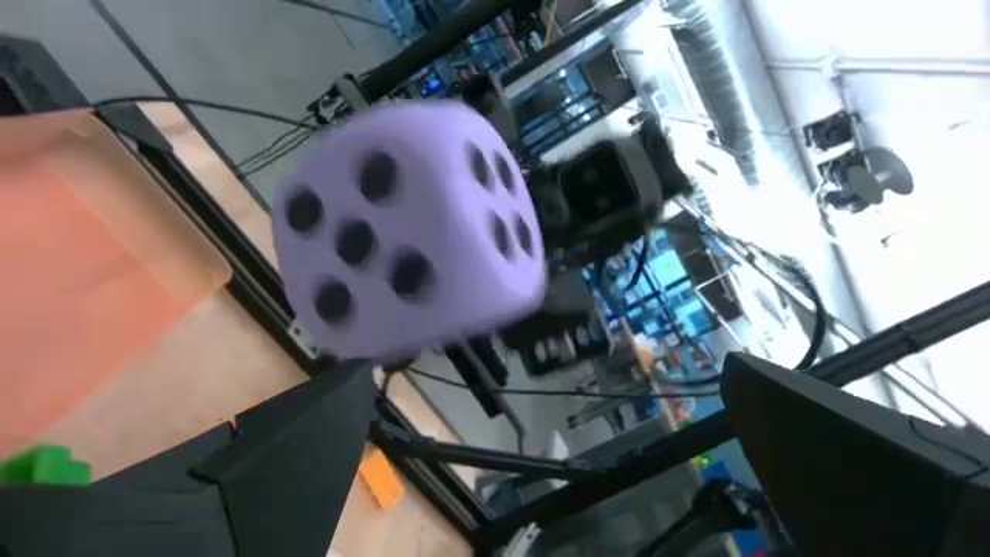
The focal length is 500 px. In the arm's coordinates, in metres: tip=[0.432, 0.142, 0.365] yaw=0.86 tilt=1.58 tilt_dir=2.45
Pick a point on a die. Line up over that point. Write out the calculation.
Die: pixel (412, 232)
Spot straight below the gripper: below the picture
Offset right in the picture ≈ -0.036 m
Offset up in the picture ≈ 0.055 m
Picture right, in the arm's axes = (cos(yaw), sin(yaw)) = (cos(0.86), sin(0.86)) = (0.652, 0.758)
Picture up, in the arm's axes = (-sin(yaw), cos(yaw)) = (-0.758, 0.652)
Move = offset right * picture right + offset up * picture up = -0.036 * (0.652, 0.758) + 0.055 * (-0.758, 0.652) = (-0.065, 0.009) m
Goal = tip + move = (0.432, 0.142) + (-0.065, 0.009) = (0.367, 0.151) m
Distance to move = sqrt((-0.065)^2 + 0.009^2) = 0.066 m
Already lined up (within 0.02 m)? 0.066 >= 0.02, so no
